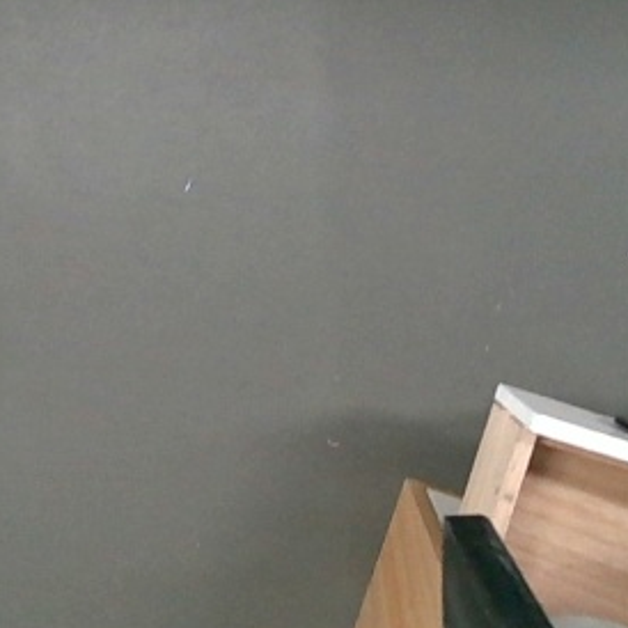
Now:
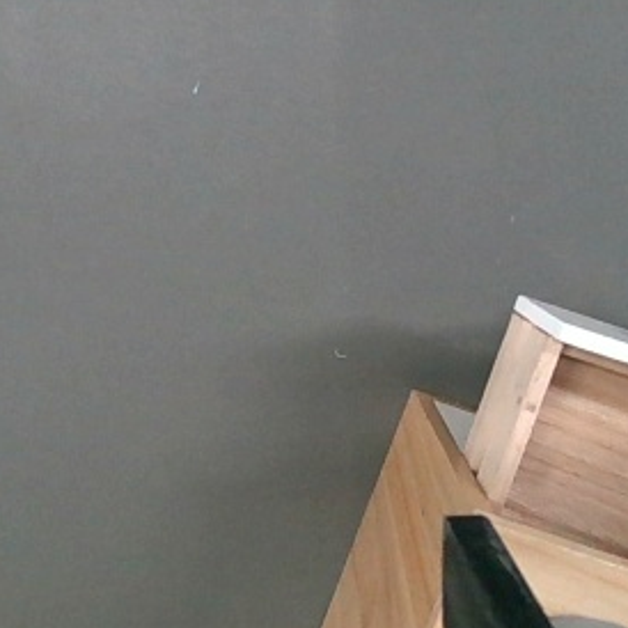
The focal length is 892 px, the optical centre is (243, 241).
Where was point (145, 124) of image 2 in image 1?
[140, 221]
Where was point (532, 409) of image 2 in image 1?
[510, 498]
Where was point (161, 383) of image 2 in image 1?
[158, 474]
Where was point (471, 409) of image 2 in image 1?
[459, 497]
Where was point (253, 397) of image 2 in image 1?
[249, 487]
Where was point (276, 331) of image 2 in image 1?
[270, 420]
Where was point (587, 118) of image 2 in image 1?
[569, 207]
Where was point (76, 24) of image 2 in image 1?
[74, 126]
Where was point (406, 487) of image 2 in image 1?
[399, 577]
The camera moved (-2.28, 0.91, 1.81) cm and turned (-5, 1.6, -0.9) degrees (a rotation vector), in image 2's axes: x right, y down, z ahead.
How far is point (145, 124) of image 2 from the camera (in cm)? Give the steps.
Match in image 1: (140, 221)
Lens distortion: small
With the camera's turn undone = (140, 221) rotated by (5, -1.6, 0.9) degrees = (115, 141)
Disparity in x = 115 − 145 = -30 px
Pixels from centre = 115 − 243 = -128 px
Depth = (focal length × move right − pixels from centre × move ahead) ÷ disparity = (892 × (-2.28) − (-128) × 1.81) ÷ (-30) = (-2033.76 − (-231.68)) ÷ (-30) = -1802.08 ÷ (-30) = 60.1 cm
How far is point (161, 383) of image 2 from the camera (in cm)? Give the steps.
Match in image 1: (158, 474)
Lens distortion: small
With the camera's turn undone = (158, 474) rotated by (5, -1.6, 0.9) degrees = (132, 392)
Disparity in x = 132 − 161 = -29 px
Pixels from centre = 132 − 243 = -111 px
Depth = (focal length × move right − pixels from centre × move ahead) ÷ disparity = (892 × (-2.28) − (-111) × 1.81) ÷ (-29) = (-2033.76 − (-200.91)) ÷ (-29) = -1832.85 ÷ (-29) = 63.2 cm
